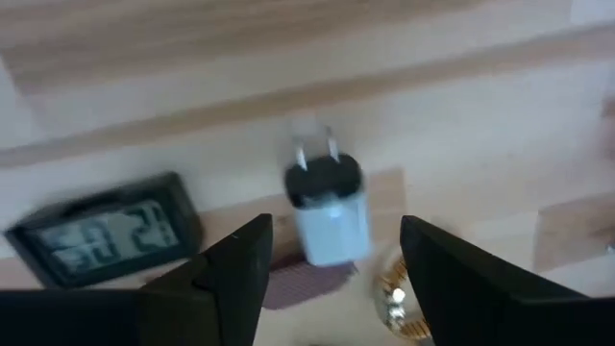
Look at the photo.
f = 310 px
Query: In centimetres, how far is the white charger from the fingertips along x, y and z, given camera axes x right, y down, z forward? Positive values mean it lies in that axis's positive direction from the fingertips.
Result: -0.4, -0.7, 0.2
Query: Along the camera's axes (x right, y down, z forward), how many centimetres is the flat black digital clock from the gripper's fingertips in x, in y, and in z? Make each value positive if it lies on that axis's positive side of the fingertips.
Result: -8.9, 0.6, 1.2
